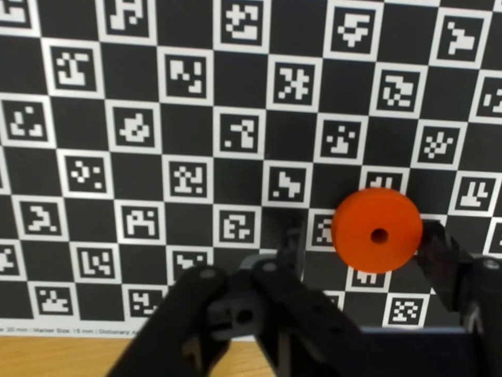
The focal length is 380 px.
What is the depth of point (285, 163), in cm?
15.4
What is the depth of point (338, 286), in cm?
17.5
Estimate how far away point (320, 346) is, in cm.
8.3
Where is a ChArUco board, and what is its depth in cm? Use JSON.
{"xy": [81, 173], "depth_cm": 15.2}
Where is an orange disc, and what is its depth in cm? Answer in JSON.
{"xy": [374, 223], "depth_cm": 15.4}
